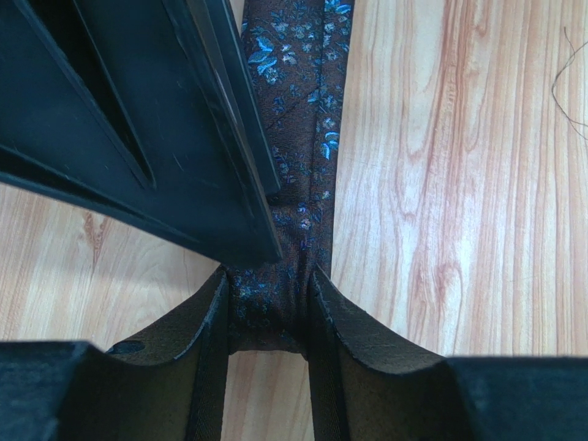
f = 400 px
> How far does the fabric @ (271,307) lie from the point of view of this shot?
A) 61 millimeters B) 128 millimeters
B
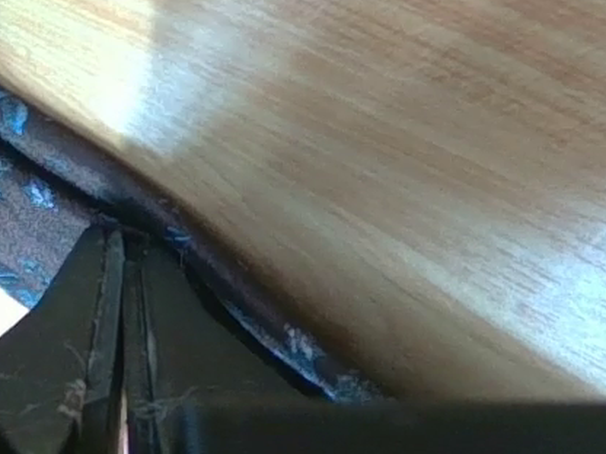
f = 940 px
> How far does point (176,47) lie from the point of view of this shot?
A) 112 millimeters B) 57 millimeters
A
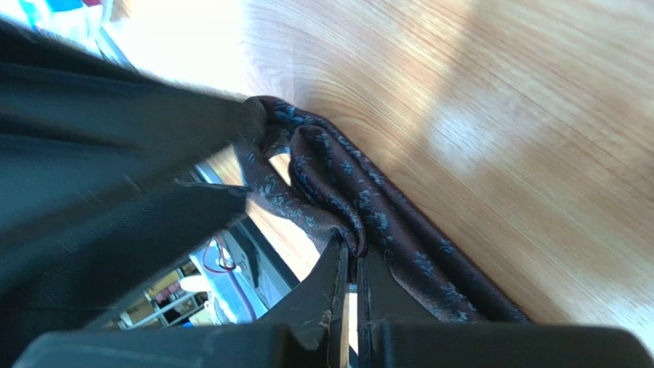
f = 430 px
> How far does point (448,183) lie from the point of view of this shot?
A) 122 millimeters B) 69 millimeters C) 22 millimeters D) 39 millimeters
A
